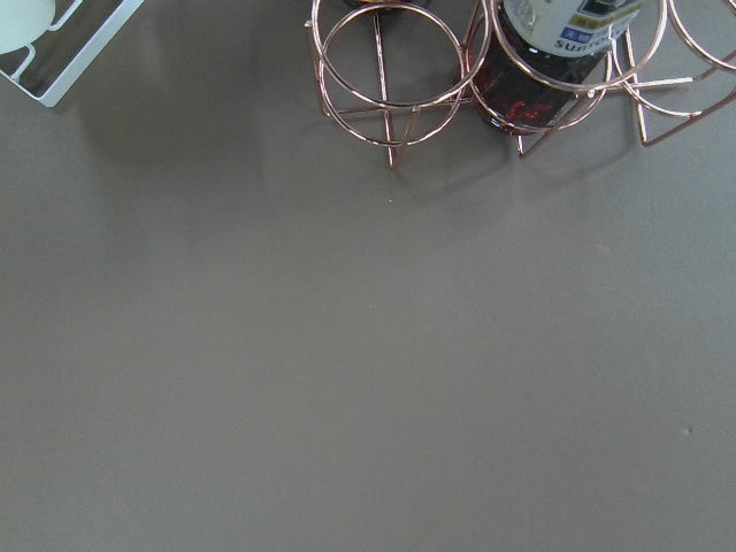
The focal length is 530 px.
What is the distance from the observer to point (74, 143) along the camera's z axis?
37.1 centimetres

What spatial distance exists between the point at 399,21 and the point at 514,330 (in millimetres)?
233

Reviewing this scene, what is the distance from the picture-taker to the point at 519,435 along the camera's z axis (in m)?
0.365

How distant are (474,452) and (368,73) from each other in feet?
0.898

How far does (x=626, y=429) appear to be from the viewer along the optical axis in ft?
1.204

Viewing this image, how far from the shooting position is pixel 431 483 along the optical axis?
362 mm

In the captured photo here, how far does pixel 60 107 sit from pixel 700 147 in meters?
0.453

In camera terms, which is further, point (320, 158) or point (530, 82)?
point (320, 158)

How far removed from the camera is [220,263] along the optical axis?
1.208ft

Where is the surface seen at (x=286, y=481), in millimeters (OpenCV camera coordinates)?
(-55, 136, 360)

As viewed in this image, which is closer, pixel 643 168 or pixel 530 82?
pixel 530 82

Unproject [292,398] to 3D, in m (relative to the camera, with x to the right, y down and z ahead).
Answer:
(-0.052, 0.081, 0.364)

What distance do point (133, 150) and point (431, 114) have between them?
209 millimetres

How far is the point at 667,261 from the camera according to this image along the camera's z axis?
37.5 centimetres

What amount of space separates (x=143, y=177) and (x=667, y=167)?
36.8cm

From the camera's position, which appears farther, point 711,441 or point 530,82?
point 711,441

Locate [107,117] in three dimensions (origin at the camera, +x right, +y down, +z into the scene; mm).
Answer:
(-182, -113, 372)

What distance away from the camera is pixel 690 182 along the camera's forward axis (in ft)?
1.241

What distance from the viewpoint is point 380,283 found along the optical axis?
1.212 feet

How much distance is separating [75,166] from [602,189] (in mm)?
368

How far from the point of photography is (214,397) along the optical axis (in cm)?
36.3
